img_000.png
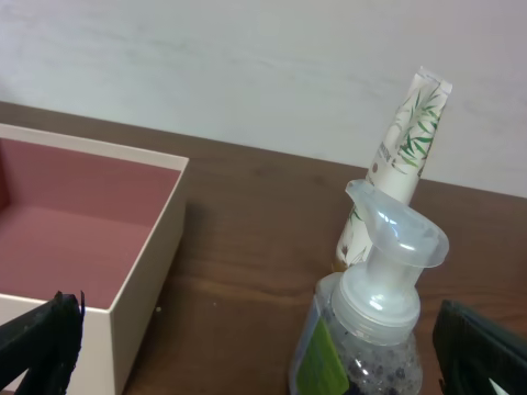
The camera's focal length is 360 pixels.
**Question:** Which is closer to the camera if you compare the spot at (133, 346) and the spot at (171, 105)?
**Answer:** The nearer one is the spot at (133, 346).

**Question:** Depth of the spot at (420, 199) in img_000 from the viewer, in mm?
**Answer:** About 556 mm from the camera.

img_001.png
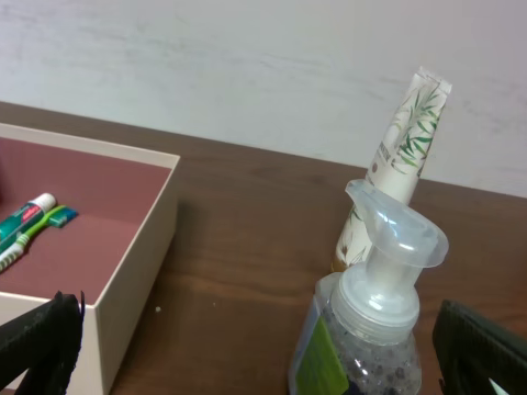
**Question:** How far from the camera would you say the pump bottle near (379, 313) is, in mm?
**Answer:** Around 160 mm.

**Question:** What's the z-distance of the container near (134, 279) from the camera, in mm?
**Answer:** 241 mm from the camera.

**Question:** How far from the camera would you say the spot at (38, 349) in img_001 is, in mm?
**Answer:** The spot at (38, 349) in img_001 sits about 76 mm away.

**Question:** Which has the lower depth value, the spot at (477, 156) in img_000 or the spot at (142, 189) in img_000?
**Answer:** It's the spot at (142, 189) in img_000.

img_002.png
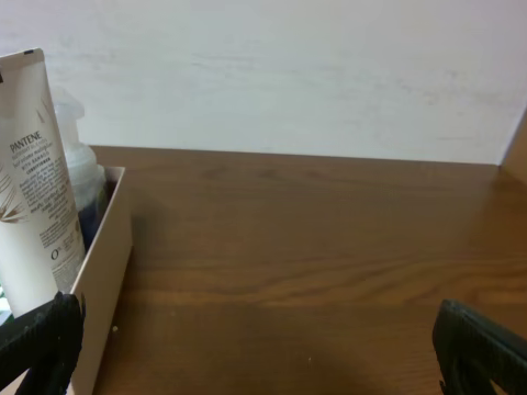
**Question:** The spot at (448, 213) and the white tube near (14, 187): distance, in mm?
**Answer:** Roughly 514 mm.

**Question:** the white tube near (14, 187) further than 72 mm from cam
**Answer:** yes

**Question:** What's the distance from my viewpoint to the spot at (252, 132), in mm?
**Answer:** Its depth is about 612 mm.

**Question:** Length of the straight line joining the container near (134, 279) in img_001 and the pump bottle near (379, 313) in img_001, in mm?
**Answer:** Roughly 161 mm in a straight line.

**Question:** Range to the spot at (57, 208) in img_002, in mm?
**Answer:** Somewhere near 201 mm.

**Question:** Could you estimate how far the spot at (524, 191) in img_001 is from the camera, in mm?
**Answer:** That's 640 mm.

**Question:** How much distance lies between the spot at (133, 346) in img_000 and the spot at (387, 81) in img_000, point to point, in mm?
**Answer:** About 507 mm, straight-line.

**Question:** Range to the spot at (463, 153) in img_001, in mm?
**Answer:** I'd estimate 608 mm.

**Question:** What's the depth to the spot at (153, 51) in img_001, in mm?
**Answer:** Roughly 543 mm from the viewpoint.

